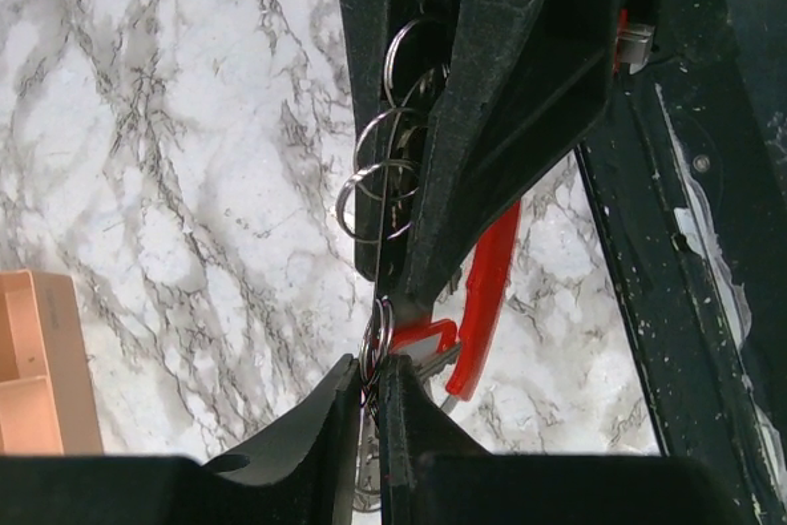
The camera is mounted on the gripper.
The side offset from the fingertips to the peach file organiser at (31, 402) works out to 27.9 centimeters left.
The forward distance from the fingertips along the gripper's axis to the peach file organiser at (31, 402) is 12.0 centimeters.
